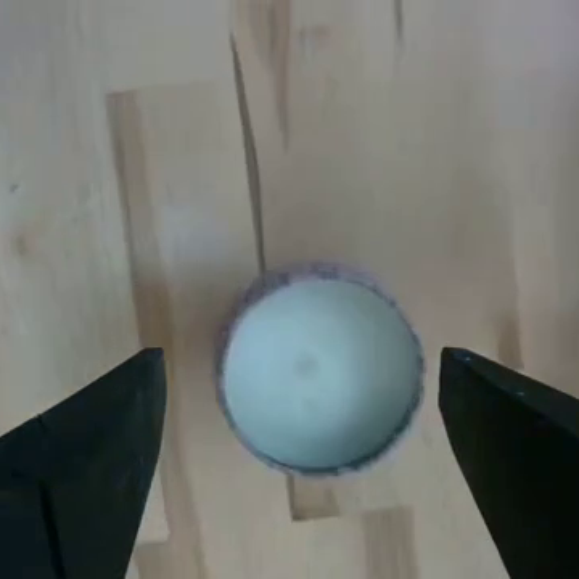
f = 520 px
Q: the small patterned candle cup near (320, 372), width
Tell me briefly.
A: It measures about 59 mm.
